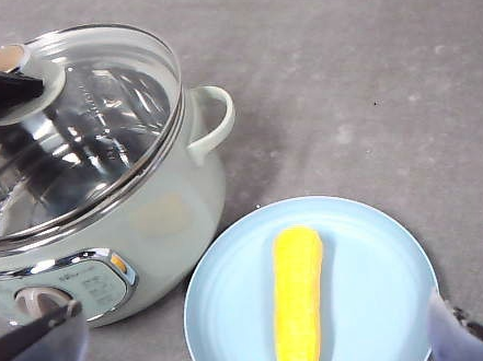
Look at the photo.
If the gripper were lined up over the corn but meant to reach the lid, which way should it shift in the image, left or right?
left
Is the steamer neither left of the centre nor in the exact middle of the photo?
no
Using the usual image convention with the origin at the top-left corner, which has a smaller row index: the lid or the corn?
the lid
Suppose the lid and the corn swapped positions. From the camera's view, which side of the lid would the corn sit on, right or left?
left
